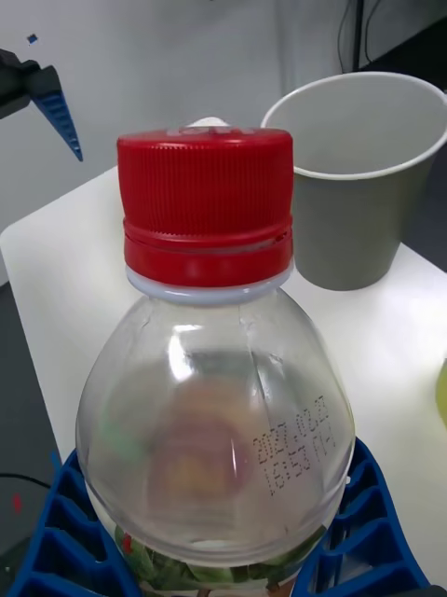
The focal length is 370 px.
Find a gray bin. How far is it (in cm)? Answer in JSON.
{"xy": [358, 177], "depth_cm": 36.0}
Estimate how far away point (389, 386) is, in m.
0.462
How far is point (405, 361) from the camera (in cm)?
47.5
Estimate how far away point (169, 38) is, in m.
1.574
